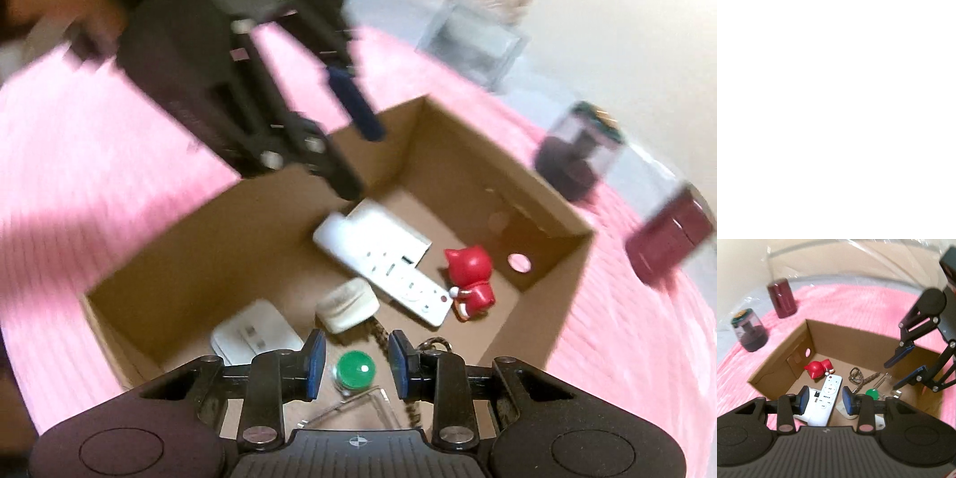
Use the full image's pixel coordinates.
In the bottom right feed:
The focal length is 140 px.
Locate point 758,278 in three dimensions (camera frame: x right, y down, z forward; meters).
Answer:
(-0.786, -0.821, 1.064)

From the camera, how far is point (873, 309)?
0.565 metres

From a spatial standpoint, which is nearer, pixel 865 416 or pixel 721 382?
pixel 865 416

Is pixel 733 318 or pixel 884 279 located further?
pixel 884 279

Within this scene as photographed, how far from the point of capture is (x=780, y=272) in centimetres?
116.0

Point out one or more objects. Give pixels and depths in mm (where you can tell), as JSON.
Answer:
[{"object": "white card", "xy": [813, 395], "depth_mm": 325}, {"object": "maroon canister", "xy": [782, 298], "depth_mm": 561}, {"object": "red figurine", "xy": [818, 368], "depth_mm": 336}, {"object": "white remote", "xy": [828, 397], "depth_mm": 305}, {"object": "green lid", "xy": [742, 319], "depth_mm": 399}, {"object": "small green-capped bottle", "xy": [872, 394]}]

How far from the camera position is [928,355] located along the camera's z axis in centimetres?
23.2

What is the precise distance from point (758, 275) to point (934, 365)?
1548 mm

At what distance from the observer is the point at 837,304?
62.9cm

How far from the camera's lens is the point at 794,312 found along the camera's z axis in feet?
2.077

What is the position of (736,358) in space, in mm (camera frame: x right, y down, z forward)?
(-415, 2, 466)

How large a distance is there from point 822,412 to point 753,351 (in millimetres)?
387

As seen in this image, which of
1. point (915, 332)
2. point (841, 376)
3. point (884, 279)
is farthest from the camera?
point (884, 279)

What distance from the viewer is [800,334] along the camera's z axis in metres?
0.320

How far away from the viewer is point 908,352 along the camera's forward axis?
178 millimetres

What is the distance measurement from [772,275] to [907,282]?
4.443 feet

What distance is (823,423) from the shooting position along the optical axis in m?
0.266

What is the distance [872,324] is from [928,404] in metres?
0.365
